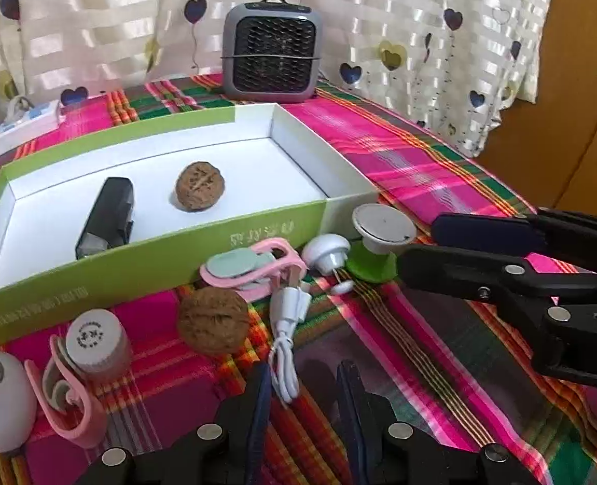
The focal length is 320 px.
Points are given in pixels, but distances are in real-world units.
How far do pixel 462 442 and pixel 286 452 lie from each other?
79 mm

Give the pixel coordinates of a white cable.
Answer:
[288,336]

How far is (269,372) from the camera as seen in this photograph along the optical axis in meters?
0.105

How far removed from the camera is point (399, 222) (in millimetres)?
161

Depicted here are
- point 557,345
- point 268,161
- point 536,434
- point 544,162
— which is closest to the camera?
point 557,345

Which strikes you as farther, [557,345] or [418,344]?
[418,344]

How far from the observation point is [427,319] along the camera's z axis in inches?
6.19

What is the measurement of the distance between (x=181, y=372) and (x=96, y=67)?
482 millimetres

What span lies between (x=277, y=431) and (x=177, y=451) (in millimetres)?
55

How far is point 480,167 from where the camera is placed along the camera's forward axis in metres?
0.339

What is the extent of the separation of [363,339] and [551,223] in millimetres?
112

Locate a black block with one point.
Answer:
[106,219]

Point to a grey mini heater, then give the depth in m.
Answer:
[272,53], 0.331 m

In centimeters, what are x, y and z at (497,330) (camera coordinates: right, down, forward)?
(11.8, 4.8, 15.8)

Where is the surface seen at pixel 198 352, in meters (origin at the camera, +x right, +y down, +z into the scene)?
(-0.043, 0.046, 0.127)

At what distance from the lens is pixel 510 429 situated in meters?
0.112

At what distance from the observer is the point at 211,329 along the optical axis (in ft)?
0.379

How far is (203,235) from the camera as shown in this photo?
13.7 centimetres

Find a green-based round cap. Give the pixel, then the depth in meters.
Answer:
(378,243), 0.148 meters

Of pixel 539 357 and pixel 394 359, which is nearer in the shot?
pixel 539 357

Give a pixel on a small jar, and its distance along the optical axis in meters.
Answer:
(96, 344), 0.103 meters

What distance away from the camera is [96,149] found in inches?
8.23

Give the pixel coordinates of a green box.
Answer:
(148, 258)
